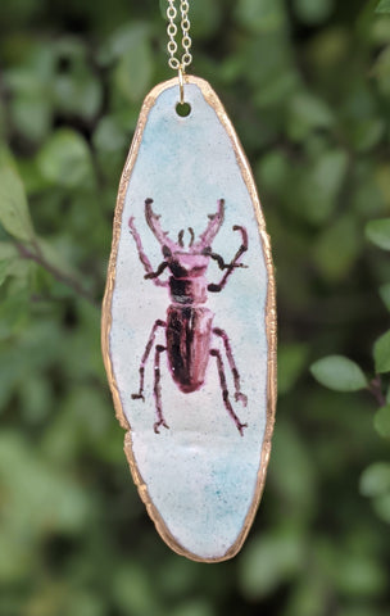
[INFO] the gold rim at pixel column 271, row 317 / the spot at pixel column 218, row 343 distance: 0.8 cm
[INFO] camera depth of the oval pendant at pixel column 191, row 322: 15.3 cm
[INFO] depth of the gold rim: 15.2 cm
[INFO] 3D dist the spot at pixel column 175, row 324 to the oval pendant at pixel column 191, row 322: 0.2 cm
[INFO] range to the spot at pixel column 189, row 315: 15.3 cm
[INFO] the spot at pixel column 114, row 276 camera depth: 15.3 cm
